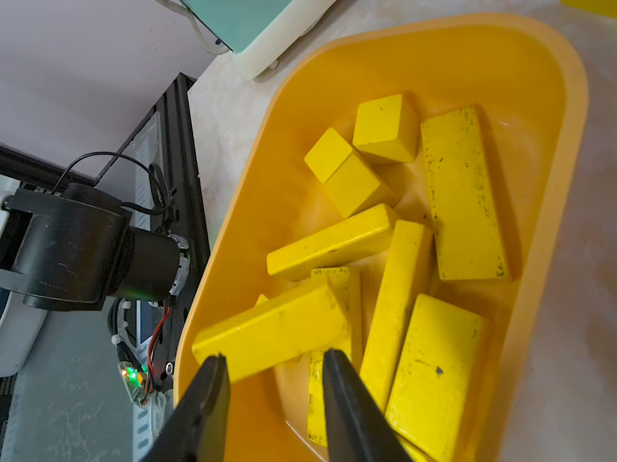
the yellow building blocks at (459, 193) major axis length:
0.090 m
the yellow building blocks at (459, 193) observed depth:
0.171 m
